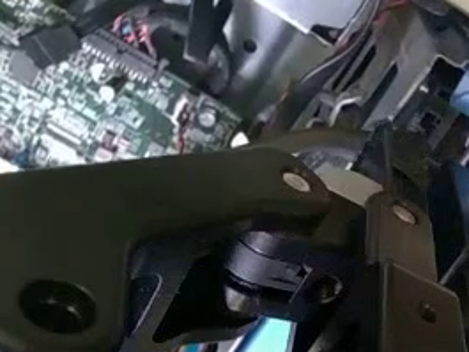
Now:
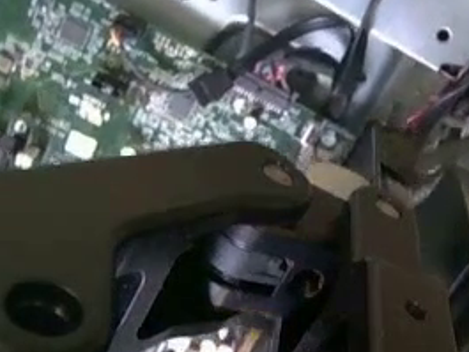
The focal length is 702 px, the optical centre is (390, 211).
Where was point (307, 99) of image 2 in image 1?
[179, 68]
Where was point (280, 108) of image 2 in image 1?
[146, 77]
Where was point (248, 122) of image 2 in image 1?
[105, 92]
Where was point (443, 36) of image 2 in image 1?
out of view
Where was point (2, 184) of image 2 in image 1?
on the gripper
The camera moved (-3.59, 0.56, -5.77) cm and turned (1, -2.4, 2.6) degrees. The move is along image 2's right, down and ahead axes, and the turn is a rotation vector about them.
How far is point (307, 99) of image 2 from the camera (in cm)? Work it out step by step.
In image 1: (179, 68)
Lens distortion: small
Without the rotation = (179, 68) rotated by (-1, 2.4, -2.6) degrees = (205, 91)
Shift in x = 205 - 307 = -102 px
Pixels from centre = 205 - 390 = -185 px
Depth = (focal length × move right - pixels from centre × move ahead) / shift = (702 × (-3.59) - (-185) × (-5.77)) / (-102) = (-2520.18 - 1067.45) / (-102) = -3587.63 / (-102) = 35.2 cm
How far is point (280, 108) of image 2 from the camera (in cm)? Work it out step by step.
In image 1: (146, 77)
Lens distortion: small
Without the rotation = (146, 77) rotated by (-1, 2.4, -2.6) degrees = (174, 102)
Shift in x = 174 - 280 = -106 px
Pixels from centre = 174 - 390 = -216 px
Depth = (focal length × move right - pixels from centre × move ahead) / shift = (702 × (-3.59) - (-216) × (-5.77)) / (-106) = (-2520.18 - 1246.32) / (-106) = -3766.5 / (-106) = 35.5 cm
